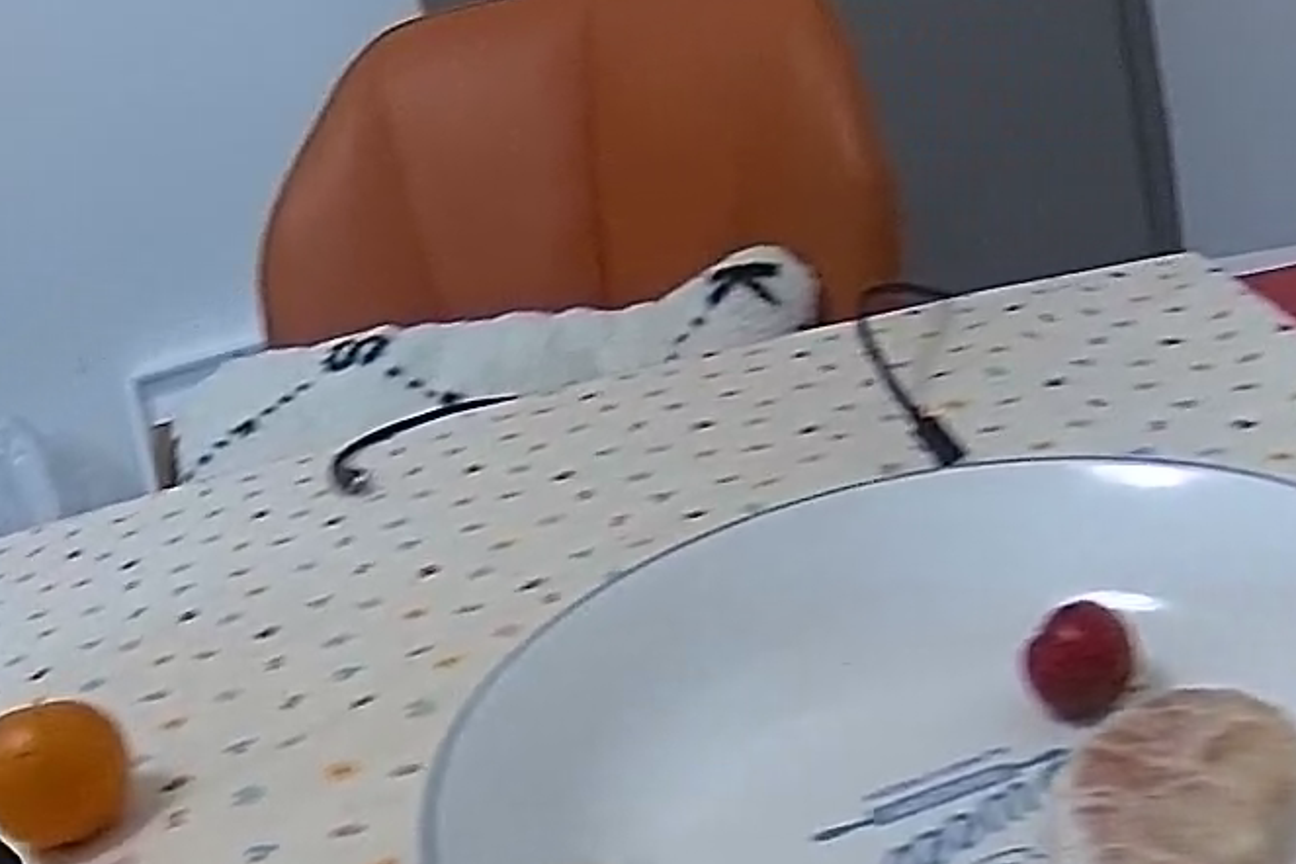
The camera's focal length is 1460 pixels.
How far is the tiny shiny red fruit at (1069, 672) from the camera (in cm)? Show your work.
Real span ≈ 2.5 cm
Edges: (1039, 703), (1122, 620)
Apparent span = sqrt((1122 - 1039)^2 + (703 - 620)^2) = 117 px
Depth = focal length * real span / apparent span = 1460 * 2.5 / 117 = 31.2 cm
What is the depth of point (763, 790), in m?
0.307
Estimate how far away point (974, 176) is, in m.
1.761
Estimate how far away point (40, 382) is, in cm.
183.4
